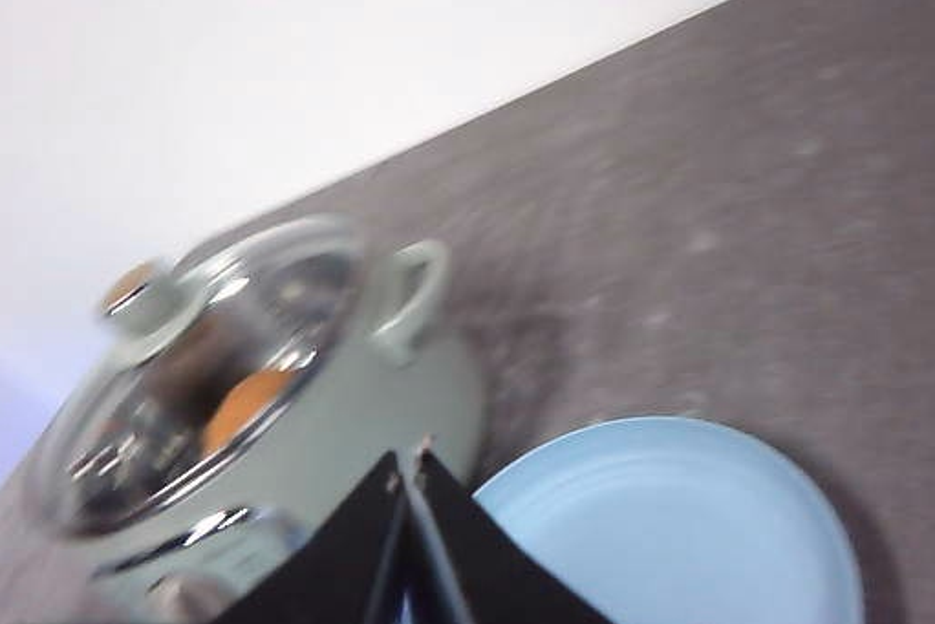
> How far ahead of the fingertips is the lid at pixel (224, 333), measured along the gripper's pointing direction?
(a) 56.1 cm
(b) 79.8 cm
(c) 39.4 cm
c
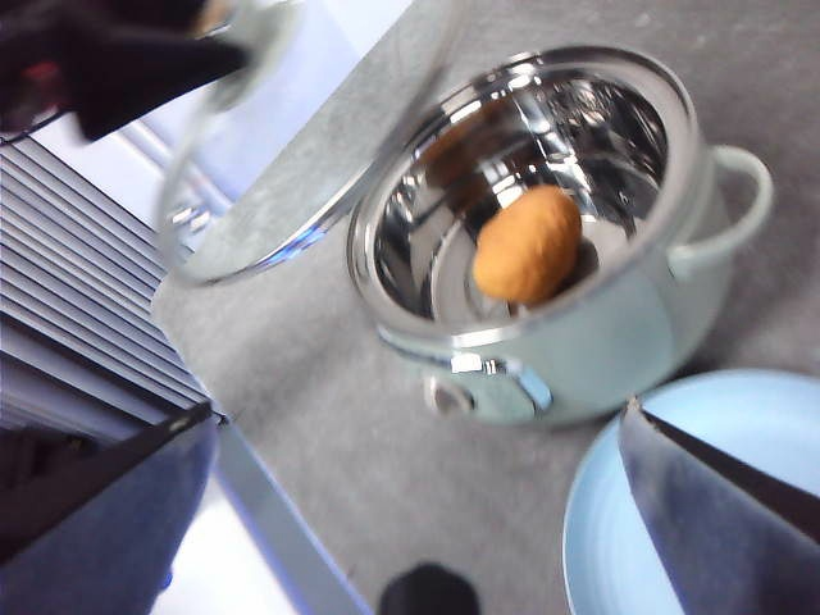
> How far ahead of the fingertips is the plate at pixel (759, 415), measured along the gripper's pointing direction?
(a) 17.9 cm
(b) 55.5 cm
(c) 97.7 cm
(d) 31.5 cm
a
